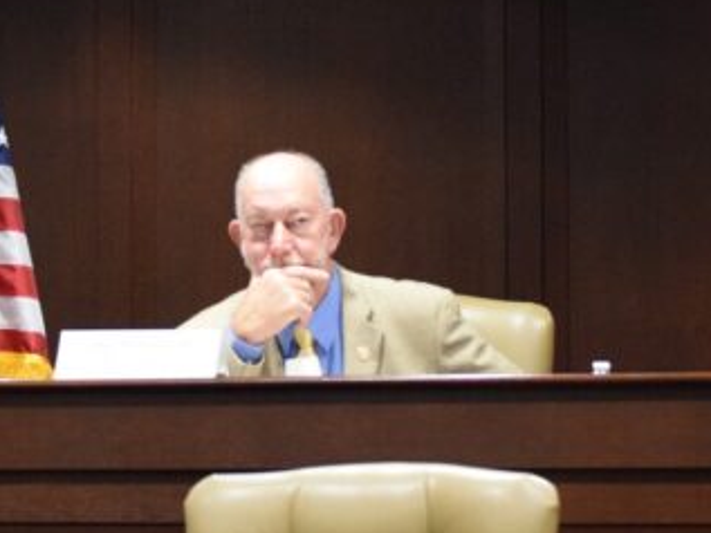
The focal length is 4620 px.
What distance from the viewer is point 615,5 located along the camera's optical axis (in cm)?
1295

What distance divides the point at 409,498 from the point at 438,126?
6238 mm

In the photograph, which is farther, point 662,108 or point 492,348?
point 662,108

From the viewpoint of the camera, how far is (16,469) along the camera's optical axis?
883cm

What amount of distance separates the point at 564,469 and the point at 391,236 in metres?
4.65

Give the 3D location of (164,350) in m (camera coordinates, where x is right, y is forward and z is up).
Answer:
(-0.38, 9.21, -0.17)

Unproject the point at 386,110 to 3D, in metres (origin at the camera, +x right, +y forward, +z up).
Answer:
(0.09, 13.08, 0.44)

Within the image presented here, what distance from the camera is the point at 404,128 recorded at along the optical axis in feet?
42.8

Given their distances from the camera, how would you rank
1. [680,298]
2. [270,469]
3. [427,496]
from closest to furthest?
1. [427,496]
2. [270,469]
3. [680,298]

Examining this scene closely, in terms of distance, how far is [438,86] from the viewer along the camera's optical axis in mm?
13027

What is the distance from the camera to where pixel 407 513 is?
269 inches

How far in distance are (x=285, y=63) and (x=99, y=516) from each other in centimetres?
457

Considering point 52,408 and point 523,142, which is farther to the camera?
point 523,142

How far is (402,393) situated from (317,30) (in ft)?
15.8

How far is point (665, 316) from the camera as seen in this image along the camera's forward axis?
1284 centimetres

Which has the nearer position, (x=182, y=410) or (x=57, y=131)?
(x=182, y=410)

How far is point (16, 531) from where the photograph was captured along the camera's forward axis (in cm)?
883

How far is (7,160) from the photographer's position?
1144 centimetres

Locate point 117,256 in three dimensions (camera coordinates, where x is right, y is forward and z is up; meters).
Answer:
(-0.68, 13.23, 0.03)

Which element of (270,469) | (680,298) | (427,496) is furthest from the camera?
(680,298)

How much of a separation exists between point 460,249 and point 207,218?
0.76 metres

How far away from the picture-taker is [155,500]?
8694mm

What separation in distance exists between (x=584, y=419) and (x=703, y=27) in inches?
183
